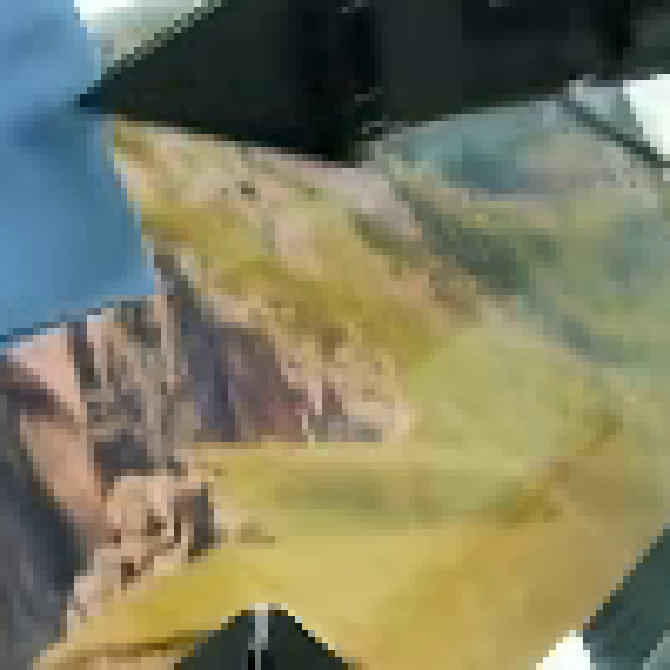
### does the spot at column 465, row 10 exceed 25 cm in distance from the camera
(a) Yes (b) No
a

### For this image, determine the depth of the spot at column 546, row 130.
(a) 45.3 cm (b) 80.0 cm (c) 25.6 cm
b

### Check if the spot at column 23, row 572 is closer to camera than the spot at column 639, row 391.
(a) No (b) Yes
b

### For this image, determine the depth of the spot at column 177, row 505.
(a) 55.0 cm (b) 85.7 cm
a

